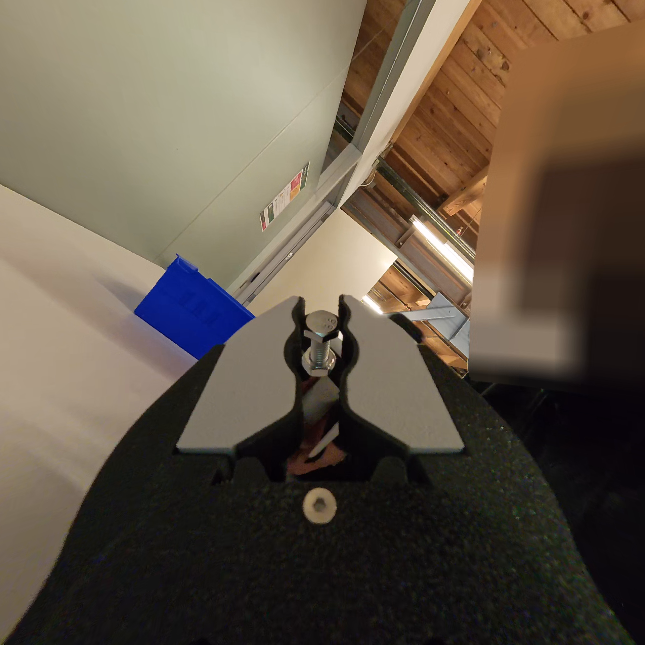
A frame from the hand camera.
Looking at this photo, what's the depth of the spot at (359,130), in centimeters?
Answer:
206.5 cm
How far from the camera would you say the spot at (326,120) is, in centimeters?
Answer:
132.7 cm
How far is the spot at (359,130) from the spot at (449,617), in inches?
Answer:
99.9 in
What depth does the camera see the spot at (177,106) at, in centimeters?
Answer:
60.5 cm
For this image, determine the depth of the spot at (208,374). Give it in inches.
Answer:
3.3 in
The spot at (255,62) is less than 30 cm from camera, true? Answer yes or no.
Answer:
No
